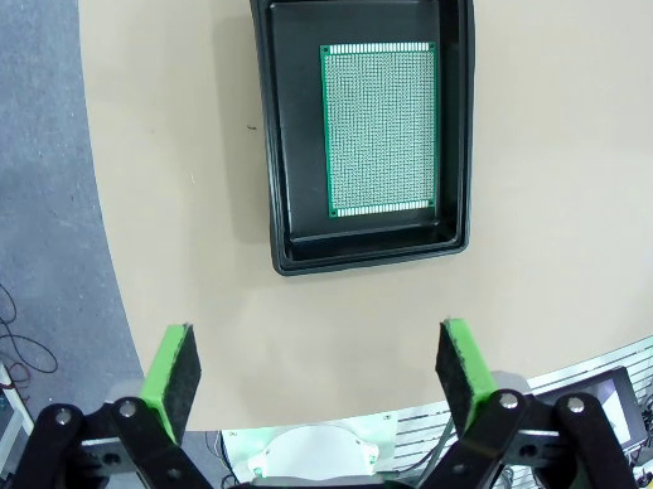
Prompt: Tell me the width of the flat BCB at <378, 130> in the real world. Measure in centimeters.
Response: Approximately 8.0cm.

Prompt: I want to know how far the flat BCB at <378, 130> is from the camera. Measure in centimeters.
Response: It's about 30.6cm away.

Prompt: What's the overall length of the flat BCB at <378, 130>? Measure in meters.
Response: It comes to about 0.120m.

